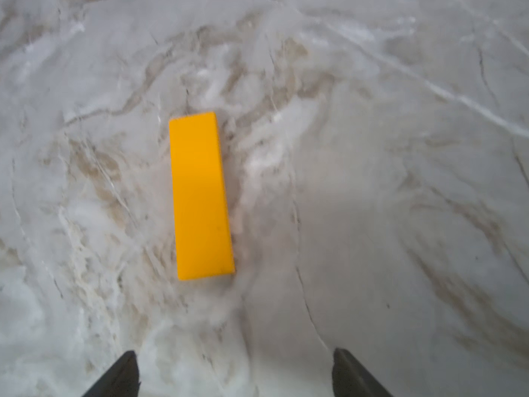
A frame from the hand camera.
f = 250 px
Robot, how far forward along the tool axis is the orange-yellow block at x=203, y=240 from your fingertips?
Answer: 0.053 m
In which direction and by how much should the end effector translate sideways to align with the orange-yellow block?
Answer: Left: 0.019 m
Vertical misalignment, gripper frame, to the orange-yellow block: how much and which way?
Answer: Up: 0.019 m
